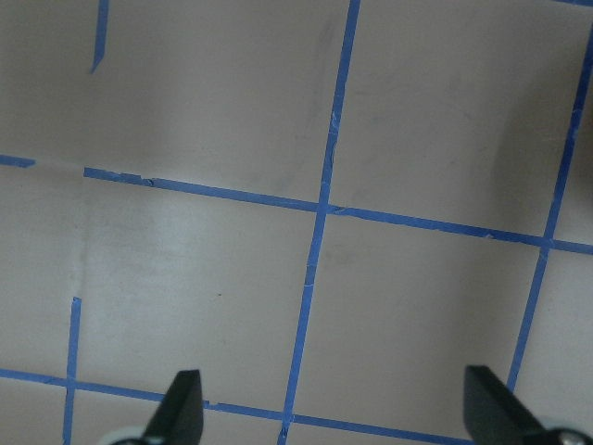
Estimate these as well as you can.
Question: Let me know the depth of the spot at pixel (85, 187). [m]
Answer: Looks like 0.448 m.

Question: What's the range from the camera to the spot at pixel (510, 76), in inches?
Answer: 16.7 in or so.

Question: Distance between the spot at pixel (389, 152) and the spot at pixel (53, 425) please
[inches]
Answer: About 19.1 in, straight-line.

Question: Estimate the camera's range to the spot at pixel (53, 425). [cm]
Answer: About 49.1 cm from the camera.

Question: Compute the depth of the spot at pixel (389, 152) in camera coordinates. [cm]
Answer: The spot at pixel (389, 152) sits about 43.7 cm away.

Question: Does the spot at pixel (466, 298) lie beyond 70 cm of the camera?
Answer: no

